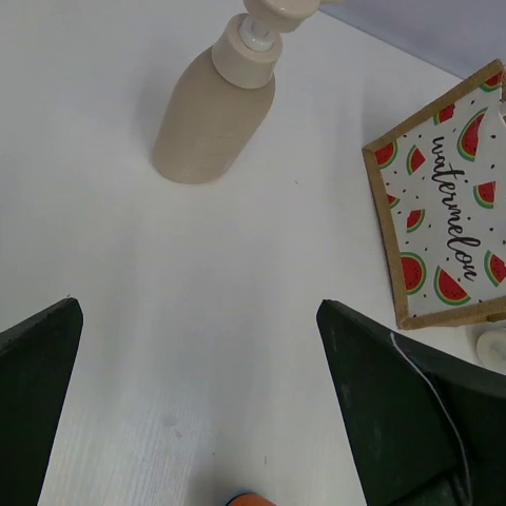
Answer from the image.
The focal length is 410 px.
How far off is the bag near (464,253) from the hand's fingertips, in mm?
Something like 332 millimeters.
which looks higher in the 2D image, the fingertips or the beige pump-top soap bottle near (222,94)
The beige pump-top soap bottle near (222,94) is higher in the 2D image.
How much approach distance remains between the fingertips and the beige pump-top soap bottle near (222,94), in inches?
Approximately 7.7 inches.
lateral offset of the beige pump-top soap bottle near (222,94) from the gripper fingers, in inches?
About 0.5 inches to the right, I think.
